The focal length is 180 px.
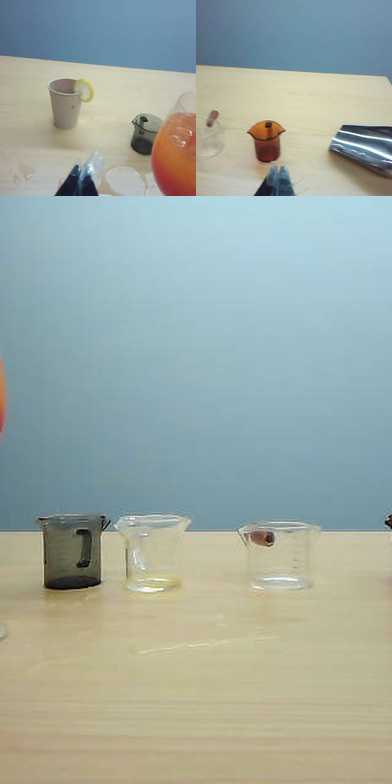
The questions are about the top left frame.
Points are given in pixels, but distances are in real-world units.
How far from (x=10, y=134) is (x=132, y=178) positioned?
0.814ft

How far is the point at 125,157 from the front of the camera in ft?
1.171

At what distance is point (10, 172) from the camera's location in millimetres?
300

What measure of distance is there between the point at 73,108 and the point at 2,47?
5.499ft

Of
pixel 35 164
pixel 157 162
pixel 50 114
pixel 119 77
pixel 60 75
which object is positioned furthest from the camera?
pixel 119 77

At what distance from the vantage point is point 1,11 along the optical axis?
1585 millimetres

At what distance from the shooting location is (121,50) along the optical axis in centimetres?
184.3

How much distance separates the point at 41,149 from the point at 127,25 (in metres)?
1.617

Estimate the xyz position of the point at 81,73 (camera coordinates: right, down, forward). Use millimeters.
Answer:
(-61, -92, 687)

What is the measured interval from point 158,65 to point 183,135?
1.946 m

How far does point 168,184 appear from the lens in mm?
154

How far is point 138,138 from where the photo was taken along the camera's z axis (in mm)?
358

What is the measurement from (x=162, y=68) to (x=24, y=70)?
1656 millimetres

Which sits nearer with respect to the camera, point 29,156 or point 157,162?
point 157,162

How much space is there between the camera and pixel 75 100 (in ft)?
1.202

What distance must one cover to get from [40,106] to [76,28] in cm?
139.6

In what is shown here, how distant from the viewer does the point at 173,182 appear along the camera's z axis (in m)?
0.148

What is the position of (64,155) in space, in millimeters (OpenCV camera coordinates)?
(-61, 106, 343)

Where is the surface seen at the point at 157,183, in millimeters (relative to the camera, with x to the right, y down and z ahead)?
(54, 78, 169)

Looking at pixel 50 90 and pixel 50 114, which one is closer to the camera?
pixel 50 90

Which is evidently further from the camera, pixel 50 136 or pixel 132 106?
pixel 132 106

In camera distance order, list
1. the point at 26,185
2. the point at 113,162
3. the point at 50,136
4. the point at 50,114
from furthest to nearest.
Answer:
1. the point at 50,114
2. the point at 50,136
3. the point at 113,162
4. the point at 26,185

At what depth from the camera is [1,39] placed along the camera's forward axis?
1.703 meters
